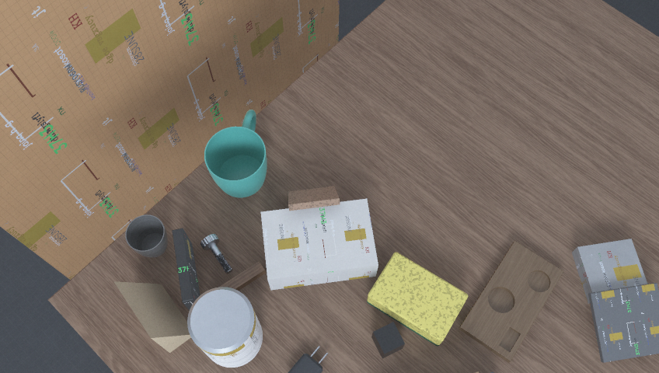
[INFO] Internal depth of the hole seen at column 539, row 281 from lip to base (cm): 0.5 cm
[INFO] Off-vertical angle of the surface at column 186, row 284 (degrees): 89°
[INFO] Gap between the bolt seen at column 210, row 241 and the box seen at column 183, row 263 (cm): 1.2 cm
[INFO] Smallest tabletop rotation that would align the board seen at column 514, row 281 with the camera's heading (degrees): 36°
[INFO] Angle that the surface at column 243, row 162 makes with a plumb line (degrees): 90°
